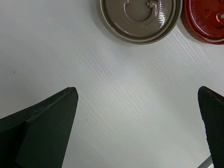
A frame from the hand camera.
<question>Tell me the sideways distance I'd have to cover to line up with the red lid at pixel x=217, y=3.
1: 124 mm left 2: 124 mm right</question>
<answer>2</answer>
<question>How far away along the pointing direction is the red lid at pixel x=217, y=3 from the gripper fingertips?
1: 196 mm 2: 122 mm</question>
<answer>1</answer>
